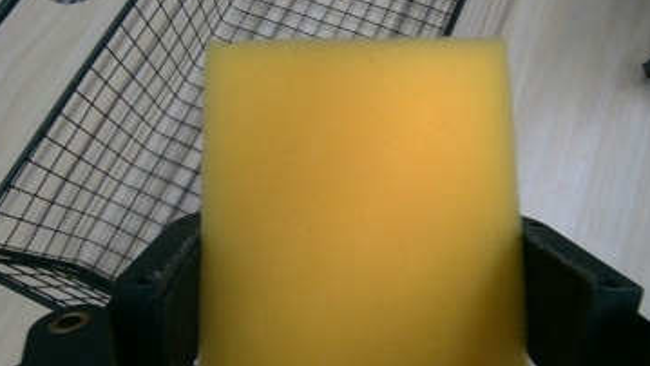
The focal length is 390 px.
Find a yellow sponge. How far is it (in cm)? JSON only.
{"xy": [363, 310], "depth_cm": 7.9}
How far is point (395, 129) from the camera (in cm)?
8.2
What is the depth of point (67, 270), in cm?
22.2
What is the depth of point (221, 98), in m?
0.08
